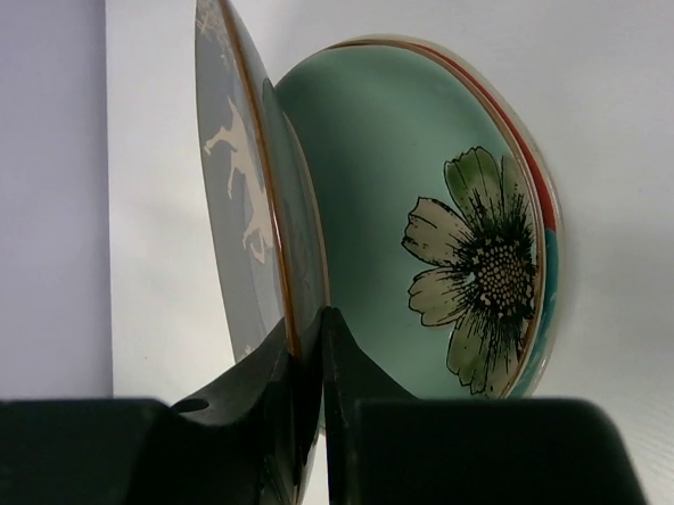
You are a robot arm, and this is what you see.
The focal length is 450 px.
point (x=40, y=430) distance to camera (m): 0.03
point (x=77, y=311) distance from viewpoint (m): 0.57
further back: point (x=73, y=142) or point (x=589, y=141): point (x=73, y=142)
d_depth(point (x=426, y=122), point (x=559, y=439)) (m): 0.15
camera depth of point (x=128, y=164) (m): 0.50
